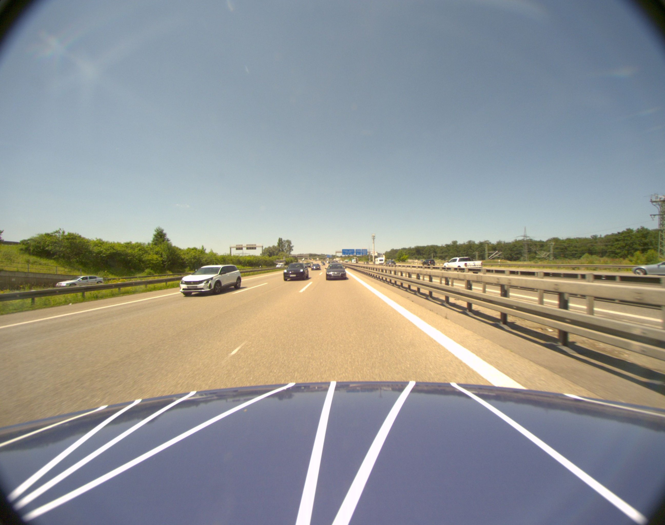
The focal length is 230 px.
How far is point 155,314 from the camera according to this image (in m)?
8.43

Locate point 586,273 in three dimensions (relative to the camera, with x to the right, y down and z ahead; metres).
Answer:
(23.90, 0.77, 22.05)

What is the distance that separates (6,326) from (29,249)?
40.1m

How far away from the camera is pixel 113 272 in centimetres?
3840

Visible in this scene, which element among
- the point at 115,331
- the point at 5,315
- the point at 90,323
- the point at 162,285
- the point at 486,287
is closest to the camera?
the point at 486,287

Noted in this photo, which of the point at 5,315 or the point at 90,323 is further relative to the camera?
the point at 5,315

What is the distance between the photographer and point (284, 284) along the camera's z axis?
1873 cm

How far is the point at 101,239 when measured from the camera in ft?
128

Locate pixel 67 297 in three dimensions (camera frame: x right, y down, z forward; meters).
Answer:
(-14.30, 1.73, 12.55)

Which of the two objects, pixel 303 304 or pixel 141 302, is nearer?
pixel 303 304

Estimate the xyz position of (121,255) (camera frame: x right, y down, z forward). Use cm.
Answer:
(-3706, -168, 4071)

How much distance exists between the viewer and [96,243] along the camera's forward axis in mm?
37810

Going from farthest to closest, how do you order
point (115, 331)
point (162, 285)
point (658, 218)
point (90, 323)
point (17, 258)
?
1. point (658, 218)
2. point (17, 258)
3. point (162, 285)
4. point (90, 323)
5. point (115, 331)

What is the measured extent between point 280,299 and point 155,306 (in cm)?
541

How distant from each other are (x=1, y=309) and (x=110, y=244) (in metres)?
38.2

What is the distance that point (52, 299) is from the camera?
11.3 meters

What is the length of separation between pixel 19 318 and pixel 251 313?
29.1 feet

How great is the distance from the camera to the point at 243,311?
27.9 ft

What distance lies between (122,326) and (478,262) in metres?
24.4

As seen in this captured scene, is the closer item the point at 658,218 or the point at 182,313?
the point at 182,313

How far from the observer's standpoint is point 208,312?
8386 mm

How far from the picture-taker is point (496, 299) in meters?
9.51

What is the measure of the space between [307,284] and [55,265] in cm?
3886
